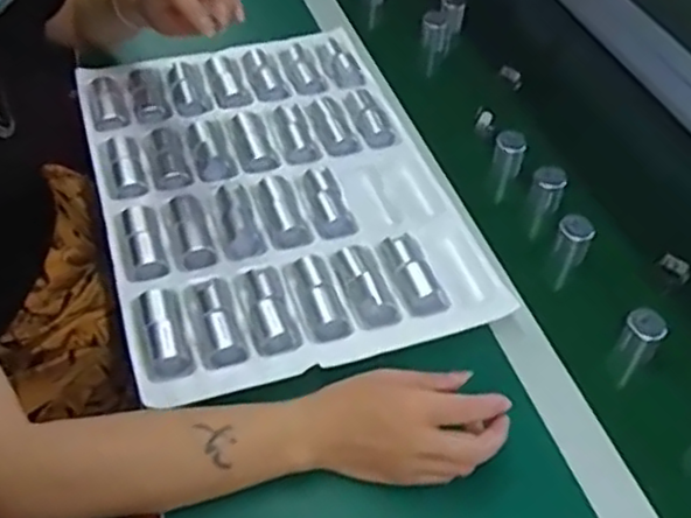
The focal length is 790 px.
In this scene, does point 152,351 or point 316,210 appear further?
point 316,210

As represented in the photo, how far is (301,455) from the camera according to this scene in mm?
553

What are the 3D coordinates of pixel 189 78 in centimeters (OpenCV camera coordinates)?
(-16.9, -19.6, 85.4)

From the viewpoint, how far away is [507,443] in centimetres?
58.1

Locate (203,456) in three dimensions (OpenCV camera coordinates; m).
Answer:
(-0.097, 0.135, 0.538)

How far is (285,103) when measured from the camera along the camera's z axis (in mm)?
842

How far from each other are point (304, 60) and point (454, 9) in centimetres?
21.6

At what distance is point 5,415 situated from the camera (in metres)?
0.531

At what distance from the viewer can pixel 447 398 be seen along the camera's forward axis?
0.559 meters

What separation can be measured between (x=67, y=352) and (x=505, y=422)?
17.71 inches

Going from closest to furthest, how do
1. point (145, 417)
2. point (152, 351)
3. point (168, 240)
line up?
point (145, 417), point (152, 351), point (168, 240)

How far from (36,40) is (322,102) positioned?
0.293 m

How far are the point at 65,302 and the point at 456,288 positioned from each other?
39.7 cm

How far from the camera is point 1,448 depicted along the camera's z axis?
0.523 meters

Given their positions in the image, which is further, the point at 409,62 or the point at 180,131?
the point at 409,62

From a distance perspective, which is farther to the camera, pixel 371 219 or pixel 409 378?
pixel 371 219

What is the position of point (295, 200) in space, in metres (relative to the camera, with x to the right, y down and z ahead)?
(-0.046, -0.055, 0.732)

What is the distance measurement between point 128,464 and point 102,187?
12.21 inches

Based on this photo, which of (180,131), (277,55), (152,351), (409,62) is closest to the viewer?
(152,351)

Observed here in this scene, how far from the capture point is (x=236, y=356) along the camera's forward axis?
625 mm

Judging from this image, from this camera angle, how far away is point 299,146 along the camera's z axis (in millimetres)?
787

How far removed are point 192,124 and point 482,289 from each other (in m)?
0.337

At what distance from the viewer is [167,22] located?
71.1 centimetres
